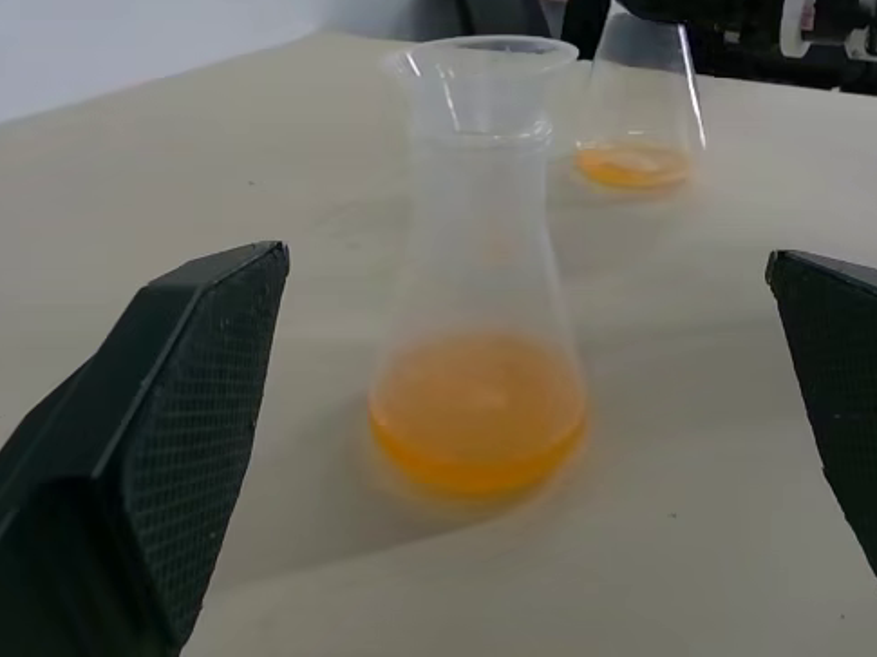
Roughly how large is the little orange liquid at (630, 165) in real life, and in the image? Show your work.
True size ≈ 8.0 cm
Edges: (575, 165), (691, 165)
Apparent size = 691 - 575 = 116 px
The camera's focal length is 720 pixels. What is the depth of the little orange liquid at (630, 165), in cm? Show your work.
Depth = focal length × true size / apparent size = 720 × 8.0 / 116 = 49.7 cm
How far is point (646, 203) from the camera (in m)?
0.471
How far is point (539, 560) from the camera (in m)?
0.221
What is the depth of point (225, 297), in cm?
7.9
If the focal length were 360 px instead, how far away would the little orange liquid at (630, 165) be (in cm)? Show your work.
Depth = focal length × true size / apparent size = 360 × 8.0 / 116 = 24.8 cm
